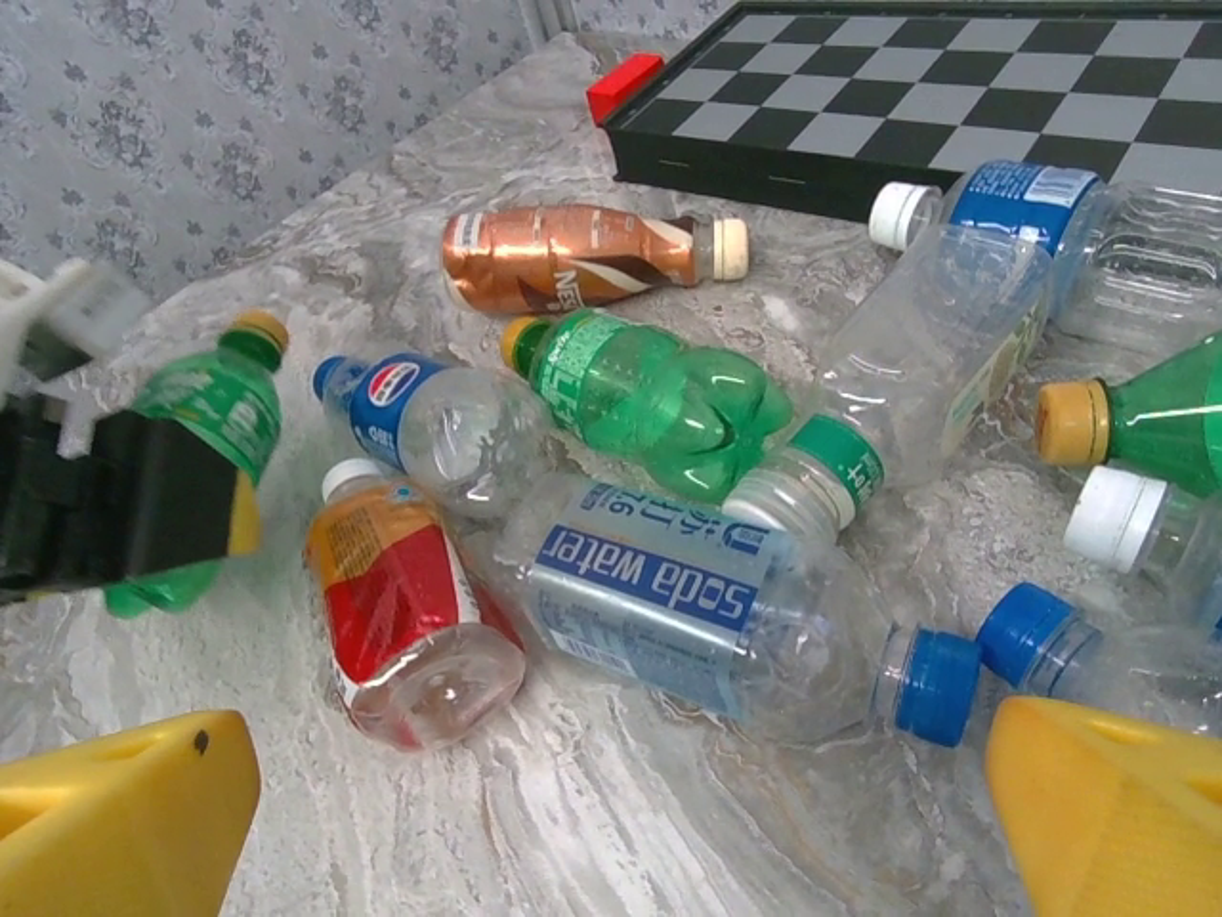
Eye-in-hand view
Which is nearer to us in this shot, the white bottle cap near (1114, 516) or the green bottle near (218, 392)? The white bottle cap
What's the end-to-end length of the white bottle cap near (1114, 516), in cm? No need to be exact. 3 centimetres
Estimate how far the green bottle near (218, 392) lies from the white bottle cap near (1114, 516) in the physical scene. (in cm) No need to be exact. 32 centimetres
